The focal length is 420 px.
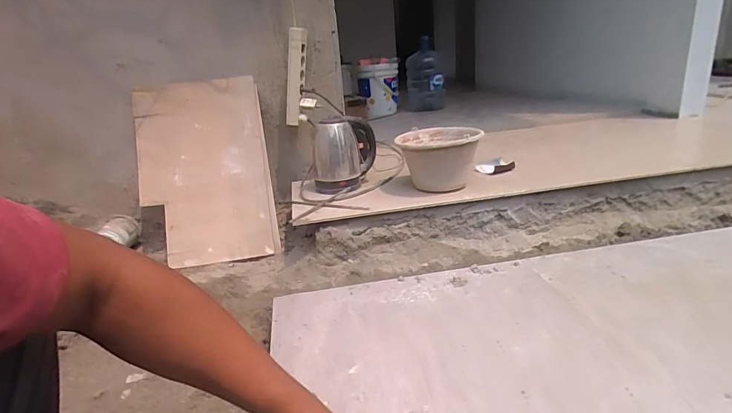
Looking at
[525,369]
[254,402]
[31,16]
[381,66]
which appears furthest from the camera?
[381,66]

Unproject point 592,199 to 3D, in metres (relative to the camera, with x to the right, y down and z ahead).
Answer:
(0.667, -0.022, 1.256)

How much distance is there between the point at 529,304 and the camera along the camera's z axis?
0.847 m

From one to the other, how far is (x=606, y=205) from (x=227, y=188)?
3.781ft

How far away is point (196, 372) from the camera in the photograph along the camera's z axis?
0.355m

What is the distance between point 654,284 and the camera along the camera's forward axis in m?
0.879

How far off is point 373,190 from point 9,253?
108.9 centimetres

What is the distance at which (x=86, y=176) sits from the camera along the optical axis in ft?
4.227

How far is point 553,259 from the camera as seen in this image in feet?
3.298

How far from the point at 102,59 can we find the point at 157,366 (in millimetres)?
1166

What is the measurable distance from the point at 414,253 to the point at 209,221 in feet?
2.045

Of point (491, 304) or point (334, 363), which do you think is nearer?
point (334, 363)

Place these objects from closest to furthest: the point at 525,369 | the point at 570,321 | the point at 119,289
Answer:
the point at 119,289 → the point at 525,369 → the point at 570,321

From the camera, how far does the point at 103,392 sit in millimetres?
767

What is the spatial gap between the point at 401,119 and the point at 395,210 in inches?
63.42

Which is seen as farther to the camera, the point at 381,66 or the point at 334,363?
the point at 381,66

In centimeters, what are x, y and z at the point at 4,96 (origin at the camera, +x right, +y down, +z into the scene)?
(-105.0, -32.0, 116.7)

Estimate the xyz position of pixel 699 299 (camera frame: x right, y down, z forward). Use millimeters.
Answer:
(635, 177, 817)

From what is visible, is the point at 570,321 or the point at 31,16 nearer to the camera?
the point at 570,321

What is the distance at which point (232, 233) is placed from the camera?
125.2cm

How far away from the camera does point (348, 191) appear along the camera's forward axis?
1289mm

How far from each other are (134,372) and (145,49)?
917mm

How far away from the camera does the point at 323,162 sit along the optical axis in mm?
1346
